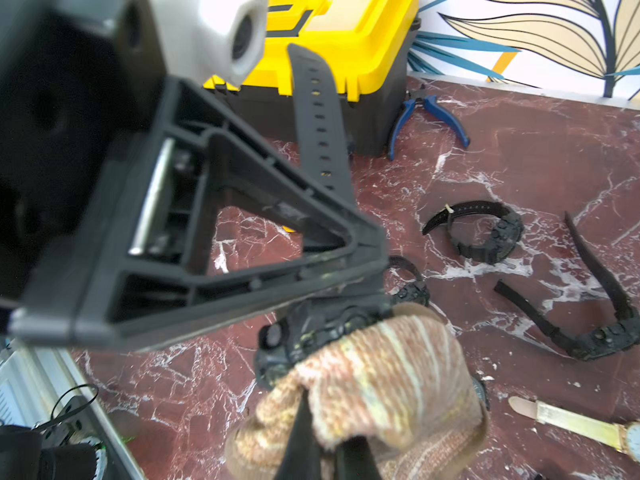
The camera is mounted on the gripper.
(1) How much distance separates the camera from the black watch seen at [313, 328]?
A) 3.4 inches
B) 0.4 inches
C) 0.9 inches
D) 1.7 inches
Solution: A)
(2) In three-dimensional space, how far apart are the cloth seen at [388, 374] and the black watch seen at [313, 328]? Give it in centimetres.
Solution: 2.6 centimetres
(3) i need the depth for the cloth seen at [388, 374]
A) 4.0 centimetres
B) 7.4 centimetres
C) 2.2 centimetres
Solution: B)
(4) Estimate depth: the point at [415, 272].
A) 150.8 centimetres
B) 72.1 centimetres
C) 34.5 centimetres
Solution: C)
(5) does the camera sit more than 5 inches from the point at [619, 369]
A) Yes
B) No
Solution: A)
